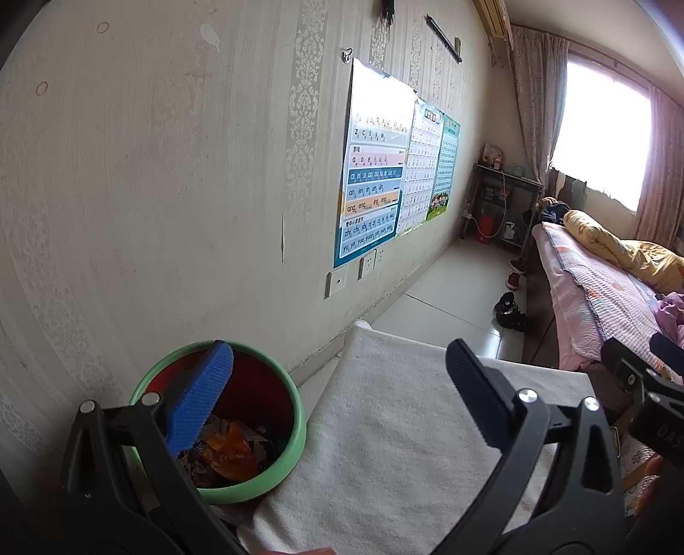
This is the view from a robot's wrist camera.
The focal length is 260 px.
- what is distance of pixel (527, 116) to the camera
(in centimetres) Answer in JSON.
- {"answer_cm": 176}
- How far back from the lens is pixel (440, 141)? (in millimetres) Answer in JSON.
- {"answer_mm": 1135}
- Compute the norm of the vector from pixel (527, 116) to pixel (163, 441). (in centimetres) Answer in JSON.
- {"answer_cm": 297}
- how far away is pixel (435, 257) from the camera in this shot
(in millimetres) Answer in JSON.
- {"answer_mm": 1768}
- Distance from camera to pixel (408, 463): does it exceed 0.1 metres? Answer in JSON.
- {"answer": true}
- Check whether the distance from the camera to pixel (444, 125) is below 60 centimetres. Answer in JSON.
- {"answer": false}
